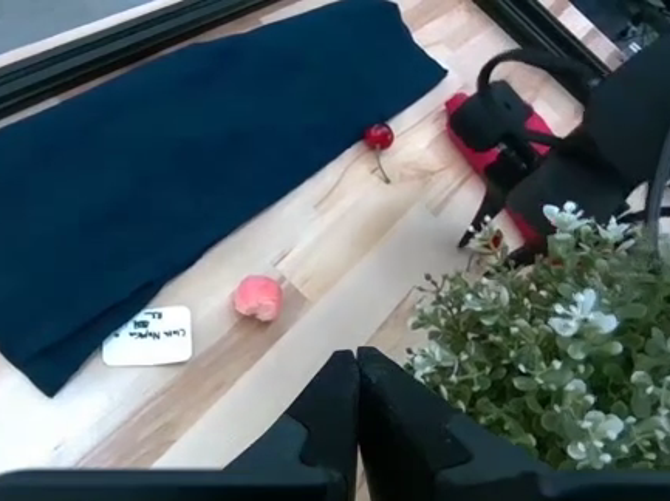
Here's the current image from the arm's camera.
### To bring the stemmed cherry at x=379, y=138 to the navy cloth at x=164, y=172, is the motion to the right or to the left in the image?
left

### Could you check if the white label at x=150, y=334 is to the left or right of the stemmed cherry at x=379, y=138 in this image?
left

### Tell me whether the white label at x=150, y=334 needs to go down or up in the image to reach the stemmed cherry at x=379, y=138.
up

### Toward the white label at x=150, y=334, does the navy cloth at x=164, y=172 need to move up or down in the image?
down

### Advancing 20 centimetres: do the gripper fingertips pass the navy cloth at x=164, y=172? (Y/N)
N

